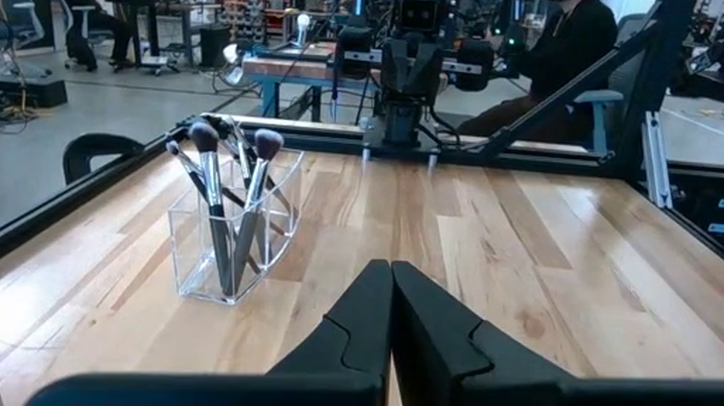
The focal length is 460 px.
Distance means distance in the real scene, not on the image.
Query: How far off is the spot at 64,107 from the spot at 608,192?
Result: Around 424.6 cm, point to point.
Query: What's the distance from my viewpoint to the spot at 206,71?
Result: It's about 482.4 cm away.
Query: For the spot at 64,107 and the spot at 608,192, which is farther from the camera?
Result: The spot at 64,107 sits farther back.
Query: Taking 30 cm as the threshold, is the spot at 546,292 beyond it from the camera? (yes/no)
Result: Yes
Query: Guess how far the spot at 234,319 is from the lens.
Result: I'd say 35.3 cm.
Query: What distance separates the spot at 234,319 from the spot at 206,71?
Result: About 496.1 cm, straight-line.
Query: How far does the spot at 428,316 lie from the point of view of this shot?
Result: Around 7.7 cm.
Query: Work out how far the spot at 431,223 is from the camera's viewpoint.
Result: The spot at 431,223 sits about 54.0 cm away.
